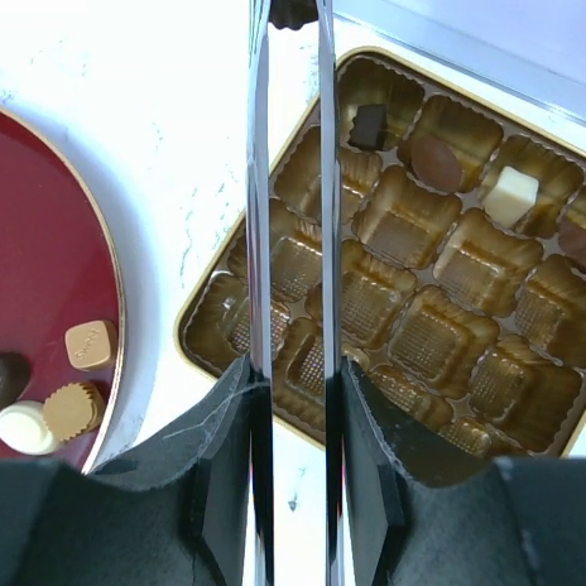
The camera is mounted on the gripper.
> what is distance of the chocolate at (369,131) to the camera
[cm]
It's roughly 25.6 cm from the lens.
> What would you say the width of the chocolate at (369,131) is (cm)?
Around 1.7 cm, I'd say.
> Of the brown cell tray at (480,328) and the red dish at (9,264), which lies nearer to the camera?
Pretty sure it's the brown cell tray.
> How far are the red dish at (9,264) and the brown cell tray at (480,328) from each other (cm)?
Roughly 27.0 cm in a straight line.
